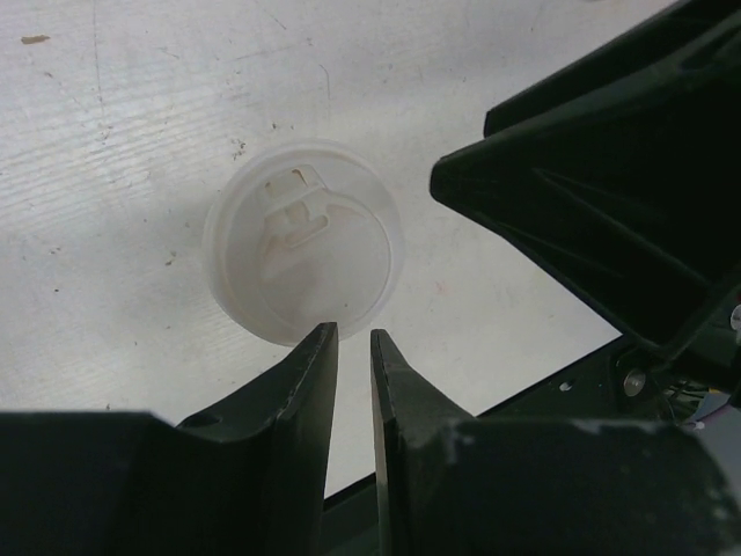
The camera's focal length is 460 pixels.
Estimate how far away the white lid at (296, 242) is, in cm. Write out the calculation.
True span ≈ 8.1 cm
Opposite edges: (205, 256), (399, 228)
Apparent span = sqrt((399 - 205)^2 + (256 - 228)^2) = 196 px
Depth = focal length * true span / apparent span = 460 * 8.1 / 196 = 19.0 cm
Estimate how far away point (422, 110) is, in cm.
32.0
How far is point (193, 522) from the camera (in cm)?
4.3
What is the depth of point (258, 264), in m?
0.179
